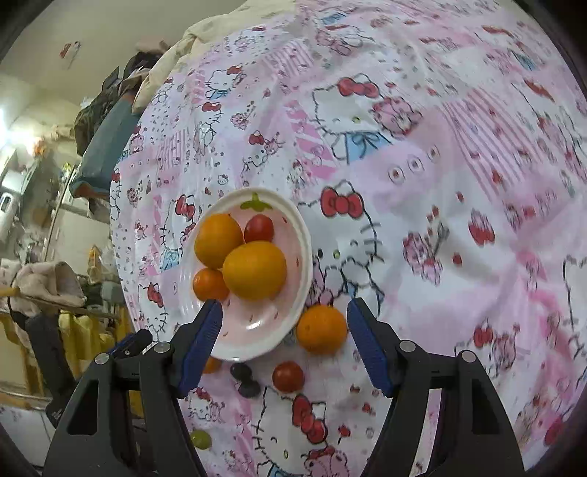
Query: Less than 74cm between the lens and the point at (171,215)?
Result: yes
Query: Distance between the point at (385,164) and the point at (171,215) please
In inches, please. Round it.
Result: 13in
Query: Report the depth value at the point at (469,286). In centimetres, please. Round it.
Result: 13cm
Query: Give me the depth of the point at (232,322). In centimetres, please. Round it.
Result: 25cm
